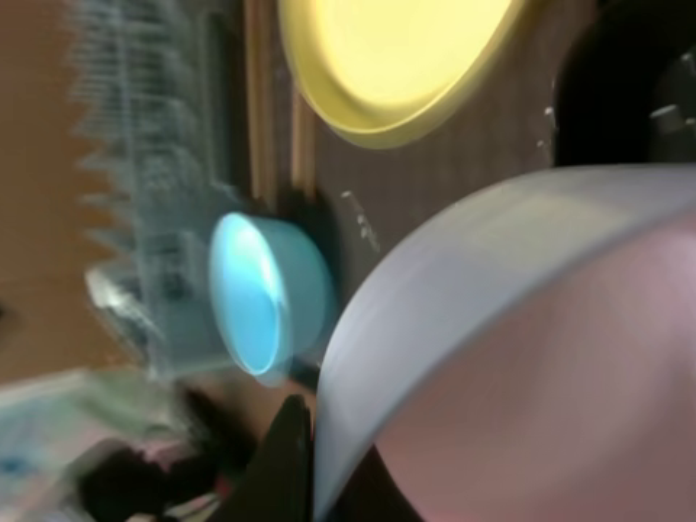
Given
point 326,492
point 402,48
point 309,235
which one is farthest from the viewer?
point 309,235

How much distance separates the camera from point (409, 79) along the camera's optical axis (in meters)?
0.242

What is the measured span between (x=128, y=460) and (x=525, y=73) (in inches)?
19.96

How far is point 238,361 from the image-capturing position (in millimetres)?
363

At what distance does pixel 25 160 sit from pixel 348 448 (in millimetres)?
1015

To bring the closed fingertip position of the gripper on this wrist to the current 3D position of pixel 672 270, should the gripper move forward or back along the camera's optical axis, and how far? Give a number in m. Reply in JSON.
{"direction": "forward", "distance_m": 0.021}

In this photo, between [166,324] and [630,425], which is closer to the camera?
[630,425]

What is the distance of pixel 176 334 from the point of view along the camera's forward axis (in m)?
0.398

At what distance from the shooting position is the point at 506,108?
0.664 feet

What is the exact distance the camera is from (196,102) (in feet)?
1.263

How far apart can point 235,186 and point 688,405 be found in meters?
0.354

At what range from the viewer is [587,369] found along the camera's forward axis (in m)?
0.126

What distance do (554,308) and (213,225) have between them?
33.3cm

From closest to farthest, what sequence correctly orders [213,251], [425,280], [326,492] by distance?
[326,492] < [425,280] < [213,251]

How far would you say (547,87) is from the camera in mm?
187

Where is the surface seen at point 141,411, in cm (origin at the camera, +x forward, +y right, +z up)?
(103.3, -46.9, -34.1)

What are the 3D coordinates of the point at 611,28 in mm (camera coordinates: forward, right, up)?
(163, 87, 78)

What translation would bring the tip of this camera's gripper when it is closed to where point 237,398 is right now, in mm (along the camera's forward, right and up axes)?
(419, -116, -117)

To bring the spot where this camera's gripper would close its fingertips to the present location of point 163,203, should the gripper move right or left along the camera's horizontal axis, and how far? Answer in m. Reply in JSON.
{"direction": "left", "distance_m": 0.146}

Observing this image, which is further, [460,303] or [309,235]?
[309,235]

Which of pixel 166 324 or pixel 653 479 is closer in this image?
pixel 653 479

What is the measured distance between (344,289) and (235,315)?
0.120m

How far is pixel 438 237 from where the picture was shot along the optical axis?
9.3 cm

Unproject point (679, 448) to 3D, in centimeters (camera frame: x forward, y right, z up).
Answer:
(12.6, 8.4, -4.8)

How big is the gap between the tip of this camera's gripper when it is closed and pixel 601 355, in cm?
7.9

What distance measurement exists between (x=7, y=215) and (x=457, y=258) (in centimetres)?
101.0

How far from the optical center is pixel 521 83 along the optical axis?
0.196 m
